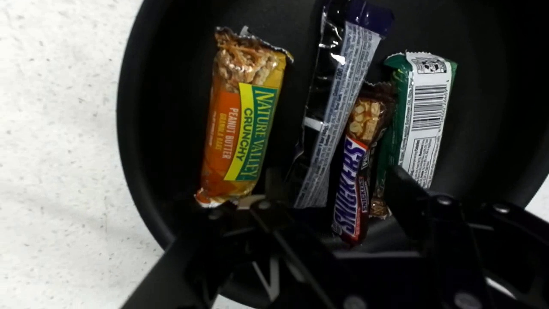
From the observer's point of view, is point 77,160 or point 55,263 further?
point 55,263

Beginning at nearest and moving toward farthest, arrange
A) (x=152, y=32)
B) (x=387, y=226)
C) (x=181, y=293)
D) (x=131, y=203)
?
(x=181, y=293) → (x=152, y=32) → (x=131, y=203) → (x=387, y=226)

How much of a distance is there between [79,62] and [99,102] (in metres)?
0.03

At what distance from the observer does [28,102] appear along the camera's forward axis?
0.20m

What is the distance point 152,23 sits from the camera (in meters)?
0.14

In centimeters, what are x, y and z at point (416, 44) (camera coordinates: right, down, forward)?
(10.0, -7.6, 22.5)

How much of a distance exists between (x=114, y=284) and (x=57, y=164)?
4.56 inches

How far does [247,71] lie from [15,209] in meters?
0.20

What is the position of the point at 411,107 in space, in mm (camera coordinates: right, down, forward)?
(94, -30, 218)

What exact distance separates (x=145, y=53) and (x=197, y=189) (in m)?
0.11

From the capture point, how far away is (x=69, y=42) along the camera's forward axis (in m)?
0.19

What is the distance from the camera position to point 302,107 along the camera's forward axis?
0.23 m

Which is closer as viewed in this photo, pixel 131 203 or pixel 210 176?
pixel 210 176

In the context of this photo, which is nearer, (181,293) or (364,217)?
(181,293)

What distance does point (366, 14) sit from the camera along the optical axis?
0.17 m

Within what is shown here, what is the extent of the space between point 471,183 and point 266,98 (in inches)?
7.41

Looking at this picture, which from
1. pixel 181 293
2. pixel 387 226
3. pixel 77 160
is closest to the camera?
pixel 181 293

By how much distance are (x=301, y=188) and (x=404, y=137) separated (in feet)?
0.27

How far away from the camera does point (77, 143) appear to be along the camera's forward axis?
21.5cm

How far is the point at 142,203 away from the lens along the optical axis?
0.17m

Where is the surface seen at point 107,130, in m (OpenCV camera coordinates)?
(-0.117, -0.014, 0.215)

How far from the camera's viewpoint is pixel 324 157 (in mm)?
213

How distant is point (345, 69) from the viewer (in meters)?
0.19
